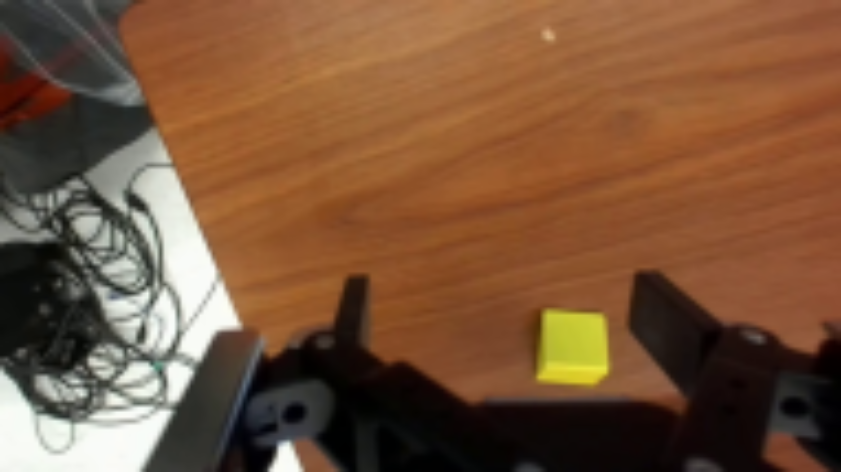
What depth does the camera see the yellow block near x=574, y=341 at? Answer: 0.242 m.
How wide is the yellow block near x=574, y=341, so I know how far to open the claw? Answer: 0.034 m.
